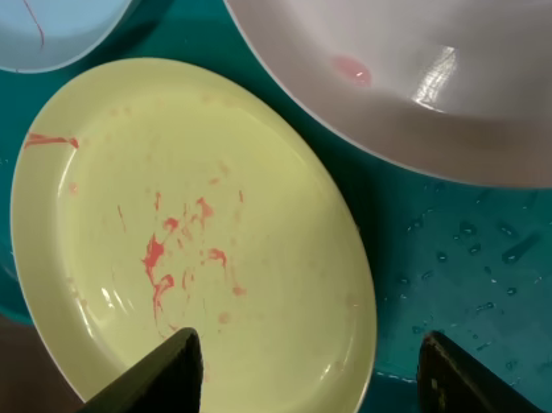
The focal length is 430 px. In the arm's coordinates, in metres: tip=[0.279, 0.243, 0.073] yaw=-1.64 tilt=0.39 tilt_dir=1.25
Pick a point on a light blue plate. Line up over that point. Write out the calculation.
Light blue plate: pixel (23, 7)
Where the gripper would land: (383, 225)
Error right in the picture: about -0.174 m
Error up in the picture: about 0.082 m
Picture right, in the arm's axes = (cos(yaw), sin(yaw)) = (cos(-1.64), sin(-1.64)) = (-0.069, -0.998)
Picture up, in the arm's axes = (-sin(yaw), cos(yaw)) = (0.998, -0.069)
Move = error right * picture right + error up * picture up = -0.174 * (-0.069, -0.998) + 0.082 * (0.998, -0.069) = (0.094, 0.168) m
New position = tip + move = (0.279, 0.243) + (0.094, 0.168) = (0.373, 0.411) m
Distance to move = sqrt(0.094^2 + 0.168^2) = 0.193 m
Lined up to begin with (within 0.02 m)? 0.193 >= 0.02, so no
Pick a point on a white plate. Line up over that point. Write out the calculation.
White plate: pixel (510, 81)
Where the gripper would land: (383, 225)
Error right in the picture: about 0.036 m
Error up in the picture: about 0.056 m
Picture right, in the arm's axes = (cos(yaw), sin(yaw)) = (cos(-1.64), sin(-1.64)) = (-0.069, -0.998)
Picture up, in the arm's axes = (-sin(yaw), cos(yaw)) = (0.998, -0.069)
Move = error right * picture right + error up * picture up = 0.036 * (-0.069, -0.998) + 0.056 * (0.998, -0.069) = (0.053, -0.040) m
New position = tip + move = (0.279, 0.243) + (0.053, -0.040) = (0.332, 0.203) m
Distance to move = sqrt(0.053^2 + (-0.040)^2) = 0.066 m
Lined up to begin with (within 0.02 m)? 0.066 >= 0.02, so no
